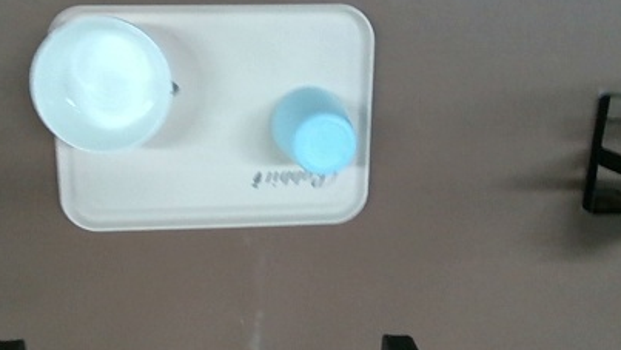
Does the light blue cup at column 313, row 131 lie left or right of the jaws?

right

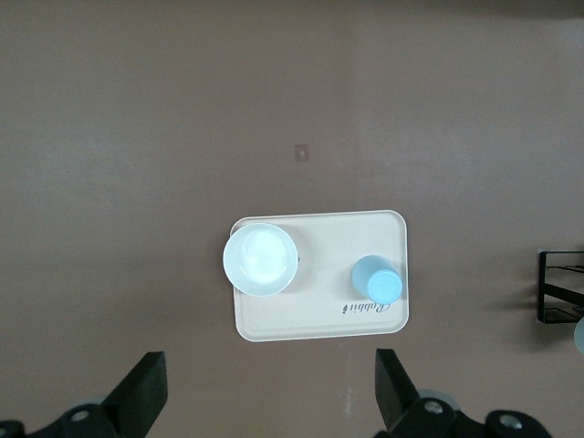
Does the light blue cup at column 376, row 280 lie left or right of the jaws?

right

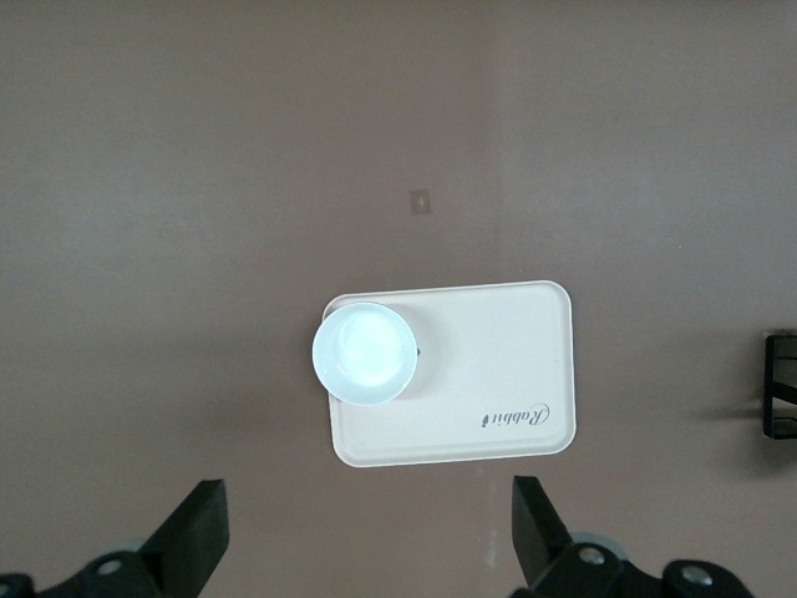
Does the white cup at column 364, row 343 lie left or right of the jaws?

left

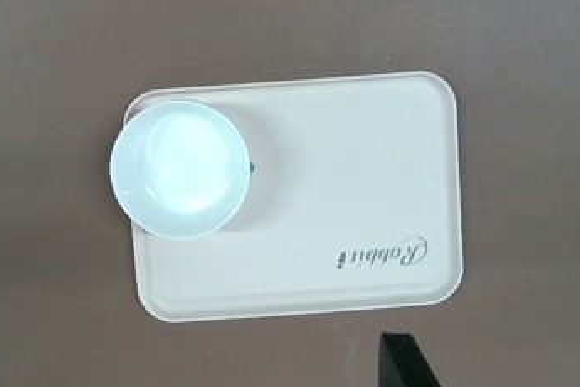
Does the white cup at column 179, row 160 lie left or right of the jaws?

left

